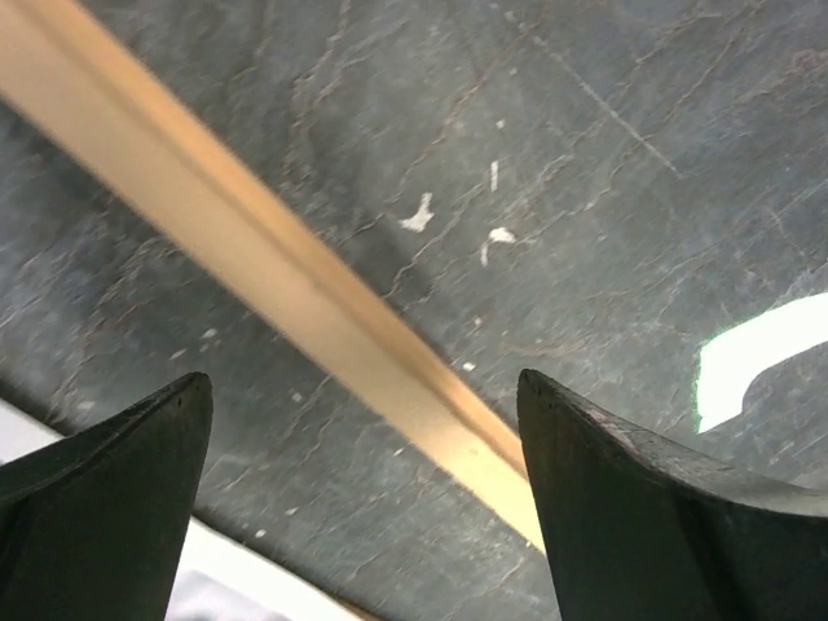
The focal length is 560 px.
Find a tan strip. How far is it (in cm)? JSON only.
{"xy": [34, 45], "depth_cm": 10.6}
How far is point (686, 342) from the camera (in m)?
0.187
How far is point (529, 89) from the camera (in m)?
0.140
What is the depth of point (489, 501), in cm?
19.0
